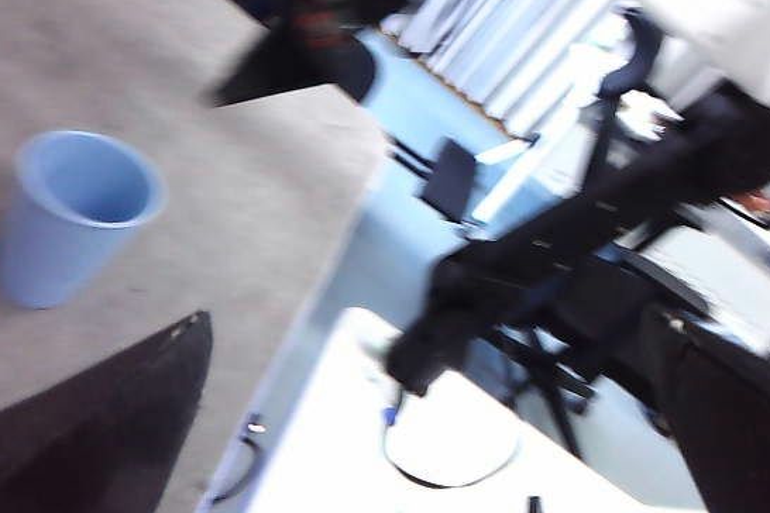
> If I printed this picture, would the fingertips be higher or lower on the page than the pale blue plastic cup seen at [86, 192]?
lower
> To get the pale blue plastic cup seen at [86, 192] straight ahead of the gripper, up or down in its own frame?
down
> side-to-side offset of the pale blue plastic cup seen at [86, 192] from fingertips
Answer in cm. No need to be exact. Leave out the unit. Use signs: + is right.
-24
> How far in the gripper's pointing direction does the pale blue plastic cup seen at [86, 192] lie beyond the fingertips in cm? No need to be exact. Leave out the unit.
31
